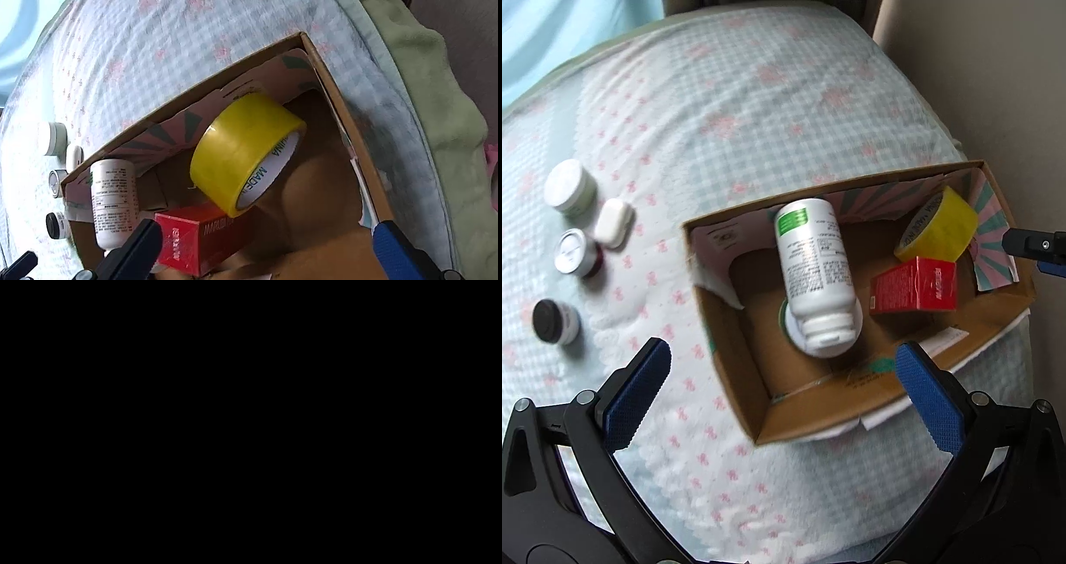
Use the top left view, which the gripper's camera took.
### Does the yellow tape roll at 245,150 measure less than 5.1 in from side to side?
yes

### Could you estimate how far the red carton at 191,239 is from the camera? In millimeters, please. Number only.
158

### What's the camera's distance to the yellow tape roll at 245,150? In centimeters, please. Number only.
15.7

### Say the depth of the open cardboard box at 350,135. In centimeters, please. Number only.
13.3

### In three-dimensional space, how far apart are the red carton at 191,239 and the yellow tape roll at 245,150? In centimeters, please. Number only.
7.2

